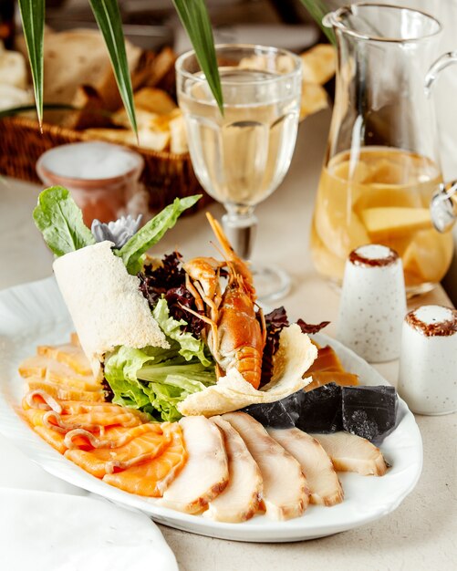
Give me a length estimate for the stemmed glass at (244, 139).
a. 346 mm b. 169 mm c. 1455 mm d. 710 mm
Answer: b
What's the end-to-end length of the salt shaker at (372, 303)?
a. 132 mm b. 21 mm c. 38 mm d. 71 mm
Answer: d
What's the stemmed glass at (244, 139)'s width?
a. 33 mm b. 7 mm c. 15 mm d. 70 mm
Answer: d
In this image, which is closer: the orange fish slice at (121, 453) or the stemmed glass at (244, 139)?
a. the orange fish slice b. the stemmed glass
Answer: a
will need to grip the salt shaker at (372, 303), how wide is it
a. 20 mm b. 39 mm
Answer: b
